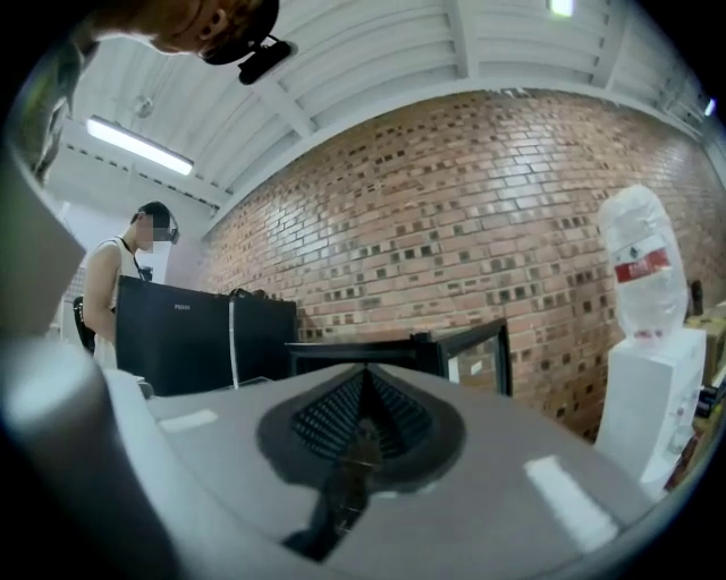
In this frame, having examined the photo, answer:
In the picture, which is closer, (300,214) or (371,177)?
(371,177)

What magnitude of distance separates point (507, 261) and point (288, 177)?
5.369ft

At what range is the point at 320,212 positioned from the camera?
3.299ft

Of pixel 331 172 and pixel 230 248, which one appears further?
pixel 230 248

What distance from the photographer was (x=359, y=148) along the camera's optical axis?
97.4 centimetres

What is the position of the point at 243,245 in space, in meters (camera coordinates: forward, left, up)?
(1.391, 1.156, 0.367)

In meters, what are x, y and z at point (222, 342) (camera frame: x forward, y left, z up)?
(0.537, 0.562, -0.231)

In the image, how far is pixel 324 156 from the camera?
110.4cm

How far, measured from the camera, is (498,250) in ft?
1.92

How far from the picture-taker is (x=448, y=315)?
63.5cm

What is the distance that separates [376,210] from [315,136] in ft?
3.77

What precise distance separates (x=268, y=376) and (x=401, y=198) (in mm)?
1083

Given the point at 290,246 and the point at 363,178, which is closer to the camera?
the point at 363,178

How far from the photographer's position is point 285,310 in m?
0.86

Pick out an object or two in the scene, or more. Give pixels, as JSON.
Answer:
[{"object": "black cabinet", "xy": [194, 334]}, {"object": "person", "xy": [115, 284]}]

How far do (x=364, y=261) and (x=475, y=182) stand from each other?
2.151 ft

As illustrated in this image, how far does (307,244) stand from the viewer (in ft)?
3.30

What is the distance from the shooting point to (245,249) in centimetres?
135.5
